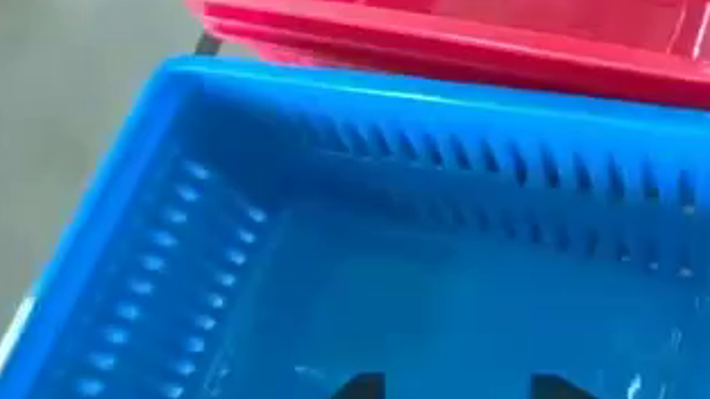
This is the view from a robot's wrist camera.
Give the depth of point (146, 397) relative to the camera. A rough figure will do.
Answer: 21 cm
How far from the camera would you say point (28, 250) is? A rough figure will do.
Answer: 190 cm
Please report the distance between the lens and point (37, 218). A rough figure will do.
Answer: 195 cm
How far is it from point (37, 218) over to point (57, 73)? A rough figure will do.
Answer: 50 cm
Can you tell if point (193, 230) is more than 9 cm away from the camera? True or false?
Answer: true
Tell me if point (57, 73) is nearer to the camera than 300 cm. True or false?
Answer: true
